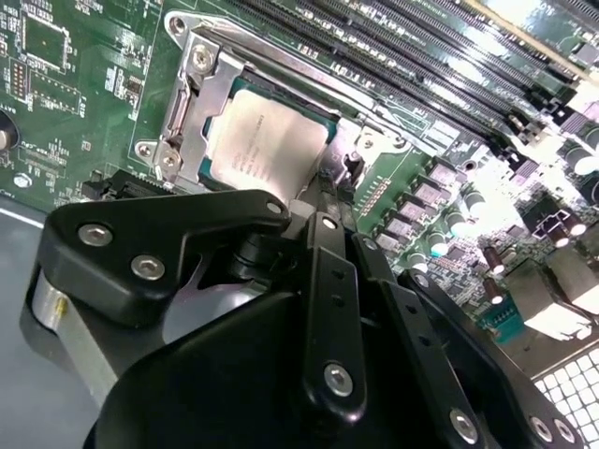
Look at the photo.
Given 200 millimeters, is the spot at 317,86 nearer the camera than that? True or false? True
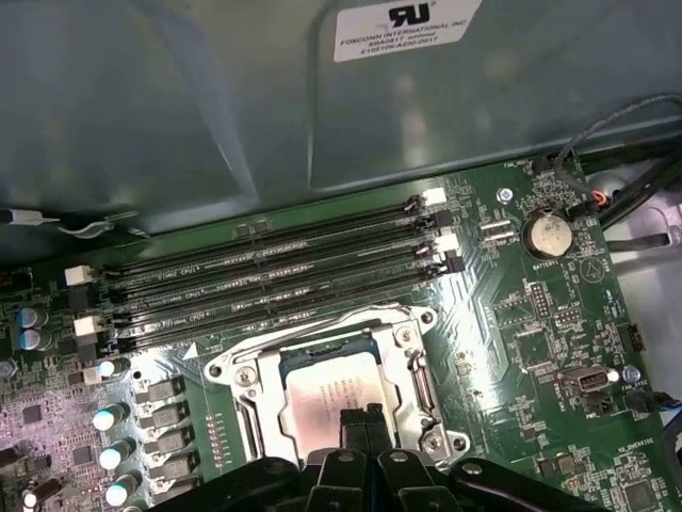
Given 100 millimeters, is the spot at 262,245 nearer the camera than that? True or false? False
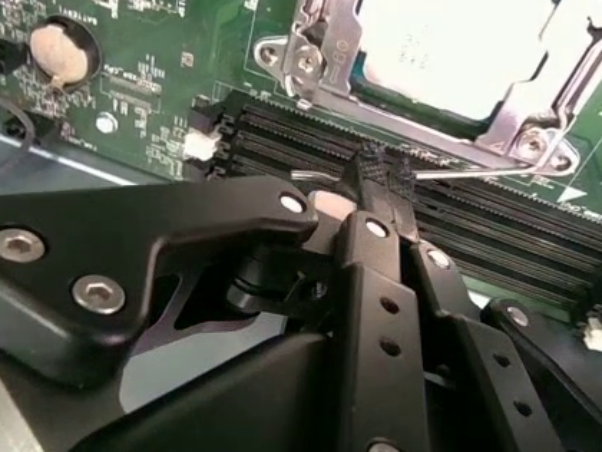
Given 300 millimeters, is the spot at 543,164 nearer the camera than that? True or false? True
